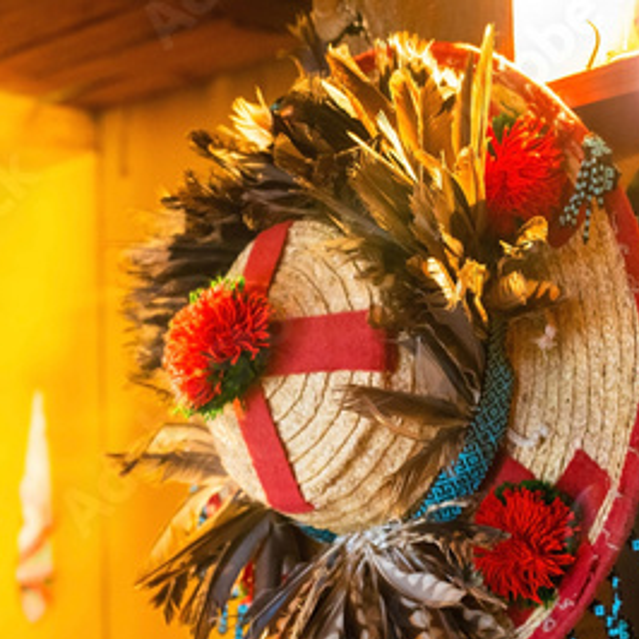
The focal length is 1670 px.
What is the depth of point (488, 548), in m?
0.914
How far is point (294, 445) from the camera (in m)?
0.952
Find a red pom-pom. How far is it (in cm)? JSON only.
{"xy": [217, 347], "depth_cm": 93.7}
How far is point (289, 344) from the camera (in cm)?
94.8
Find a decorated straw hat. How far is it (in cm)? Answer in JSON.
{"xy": [399, 390], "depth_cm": 91.3}
